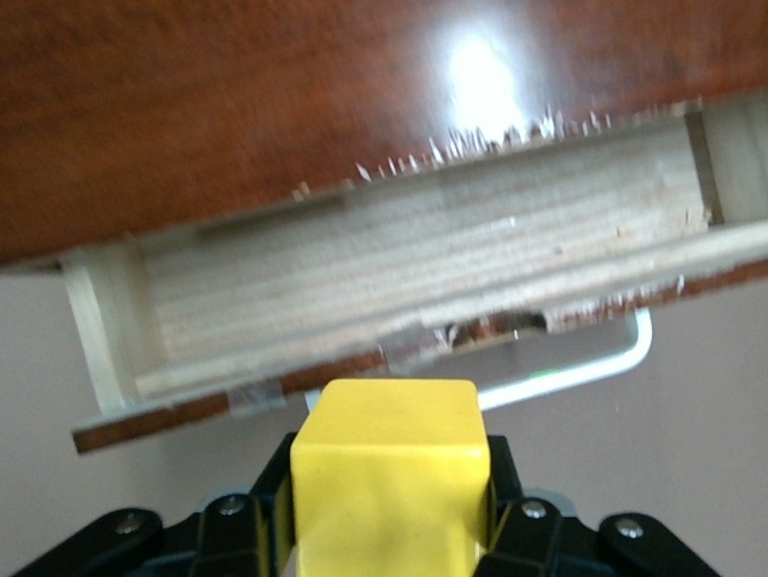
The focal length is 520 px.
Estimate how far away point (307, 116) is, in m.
0.18
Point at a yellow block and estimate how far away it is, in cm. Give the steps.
Position in the image: (390, 453)
Endpoints: (293, 487), (486, 487)
Size in the image = 486 - 293 = 193 px
Actual size ≈ 4.8 cm
Distance = focal length · actual size / size in the image = 520 · 4.8 / 193 = 12.9 cm
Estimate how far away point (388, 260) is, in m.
0.27
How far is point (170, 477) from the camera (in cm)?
37.7
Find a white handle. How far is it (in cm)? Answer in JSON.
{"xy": [624, 360], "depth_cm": 27.0}
